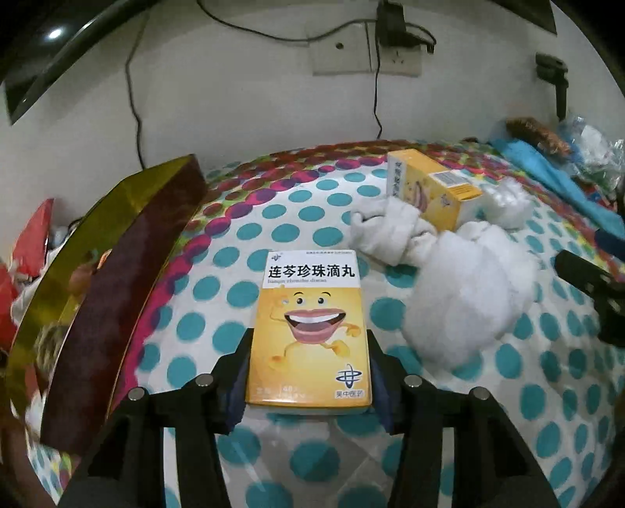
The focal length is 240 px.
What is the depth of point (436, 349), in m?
0.095
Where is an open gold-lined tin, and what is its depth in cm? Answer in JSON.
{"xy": [117, 266], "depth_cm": 14.0}
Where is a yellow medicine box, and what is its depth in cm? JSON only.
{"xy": [311, 309], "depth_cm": 11.3}
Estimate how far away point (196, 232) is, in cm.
22.7
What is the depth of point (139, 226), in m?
0.165
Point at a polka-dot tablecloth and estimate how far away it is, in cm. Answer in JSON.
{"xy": [313, 442], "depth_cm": 9.8}
